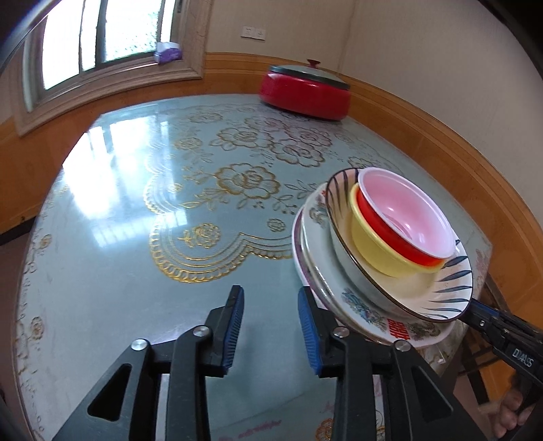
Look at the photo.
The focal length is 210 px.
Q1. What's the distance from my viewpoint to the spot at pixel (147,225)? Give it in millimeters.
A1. Approximately 217 millimeters.

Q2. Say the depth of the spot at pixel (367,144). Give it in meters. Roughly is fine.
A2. Approximately 0.53 meters.

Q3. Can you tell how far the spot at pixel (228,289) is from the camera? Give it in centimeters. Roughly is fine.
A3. Approximately 19 centimeters.

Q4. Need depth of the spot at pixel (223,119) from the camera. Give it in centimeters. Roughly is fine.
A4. Approximately 46 centimeters.

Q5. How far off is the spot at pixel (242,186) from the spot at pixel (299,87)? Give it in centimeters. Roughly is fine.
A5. Approximately 45 centimeters.

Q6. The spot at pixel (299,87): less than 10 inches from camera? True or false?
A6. False.

